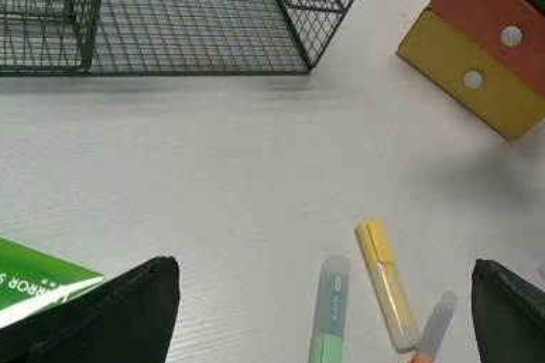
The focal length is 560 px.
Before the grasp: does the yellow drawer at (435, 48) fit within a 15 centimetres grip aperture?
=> yes
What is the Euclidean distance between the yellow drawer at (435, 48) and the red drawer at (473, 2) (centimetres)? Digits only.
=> 7.1
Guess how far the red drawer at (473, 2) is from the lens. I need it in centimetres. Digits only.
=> 59.4
